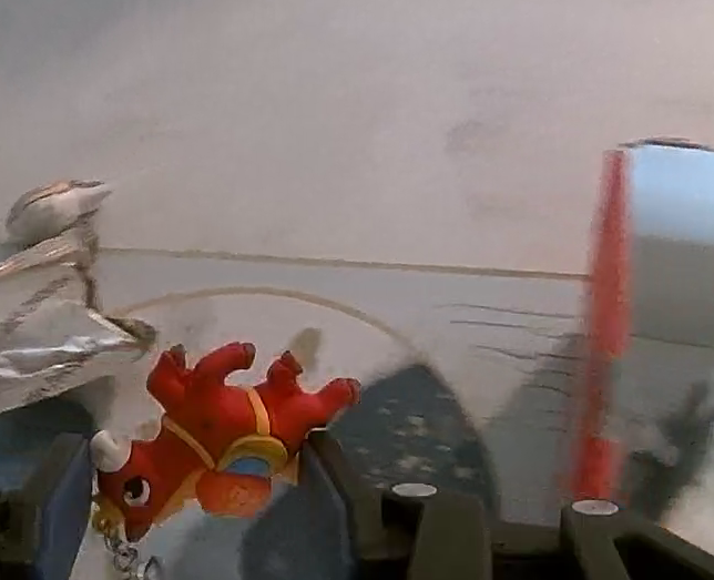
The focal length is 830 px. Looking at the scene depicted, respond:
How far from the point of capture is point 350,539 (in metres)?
0.10

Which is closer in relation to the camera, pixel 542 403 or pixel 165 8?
pixel 542 403

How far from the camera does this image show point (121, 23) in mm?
561

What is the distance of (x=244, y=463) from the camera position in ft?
0.45

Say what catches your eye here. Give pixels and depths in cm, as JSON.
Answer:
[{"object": "small white rounded pouch", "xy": [55, 207], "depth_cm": 39.8}, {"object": "crumpled silver foil packet", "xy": [37, 338], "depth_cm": 33.8}, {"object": "red bull keychain toy", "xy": [231, 433], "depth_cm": 13.6}]

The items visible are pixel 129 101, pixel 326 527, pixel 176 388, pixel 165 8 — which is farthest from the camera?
pixel 165 8

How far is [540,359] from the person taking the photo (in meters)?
0.36

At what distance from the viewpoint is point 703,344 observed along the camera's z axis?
35.5cm

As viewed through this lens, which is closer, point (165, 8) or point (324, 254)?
point (324, 254)

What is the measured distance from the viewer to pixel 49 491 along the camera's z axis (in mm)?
100

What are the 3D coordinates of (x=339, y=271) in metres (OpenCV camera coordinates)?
(-0.008, -0.009, 0.404)

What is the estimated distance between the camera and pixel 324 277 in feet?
1.32

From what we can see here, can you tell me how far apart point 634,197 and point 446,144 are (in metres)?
0.17

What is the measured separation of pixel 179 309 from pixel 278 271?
0.05 meters

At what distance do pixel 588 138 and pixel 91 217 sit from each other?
28.0 cm

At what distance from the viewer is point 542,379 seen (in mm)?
358

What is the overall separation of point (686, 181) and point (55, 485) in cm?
26.0

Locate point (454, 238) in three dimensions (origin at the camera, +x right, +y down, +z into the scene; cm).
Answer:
(4.8, -2.5, 41.1)
